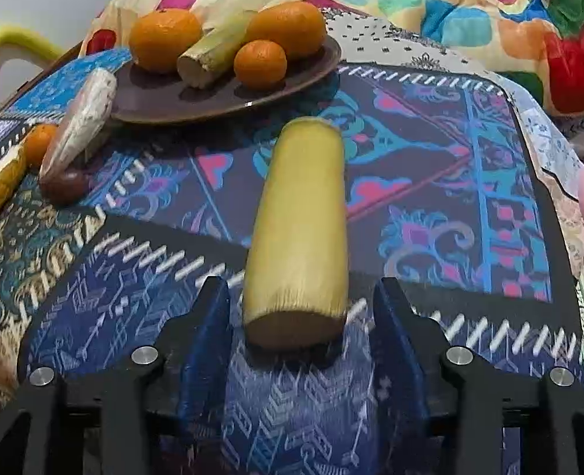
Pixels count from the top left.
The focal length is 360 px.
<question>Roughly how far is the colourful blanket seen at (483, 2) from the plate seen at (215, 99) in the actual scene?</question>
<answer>Roughly 58.1 centimeters.</answer>
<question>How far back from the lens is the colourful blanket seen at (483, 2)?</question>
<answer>Roughly 48.6 centimeters.</answer>
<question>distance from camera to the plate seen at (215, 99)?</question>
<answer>Roughly 23.4 centimeters.</answer>
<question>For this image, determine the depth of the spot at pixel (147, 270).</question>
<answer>Roughly 15.0 centimeters.</answer>
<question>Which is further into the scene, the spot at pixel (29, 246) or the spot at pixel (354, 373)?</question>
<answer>The spot at pixel (29, 246).</answer>
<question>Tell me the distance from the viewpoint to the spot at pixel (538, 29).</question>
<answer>Roughly 39.4 centimeters.</answer>
